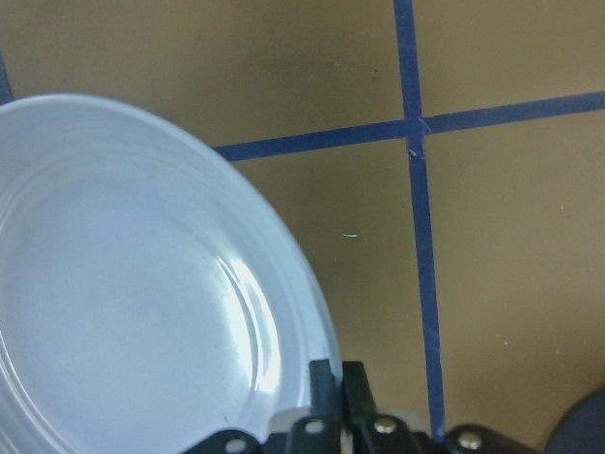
By my estimate, the surface at (84, 344) is 0.187 metres from the camera.
The estimated depth of the surface at (329, 362) from the camera is 0.154 metres.
The z-distance from the camera to the surface at (351, 146) is 0.260 metres.
The camera is separated from the surface at (338, 138) by 0.260 metres.
How much farther the surface at (490, 184) is than the surface at (459, 446) from the camera: 0.155 metres.
The distance from the camera to the surface at (547, 157) comes out to 0.253 metres.
